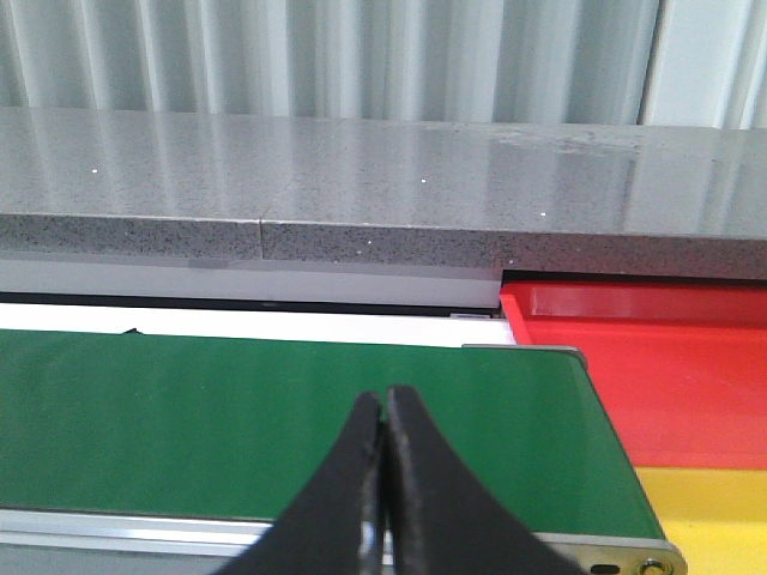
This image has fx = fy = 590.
fingertip distance (the yellow tray @ x=712, y=509) = 0.31 m.
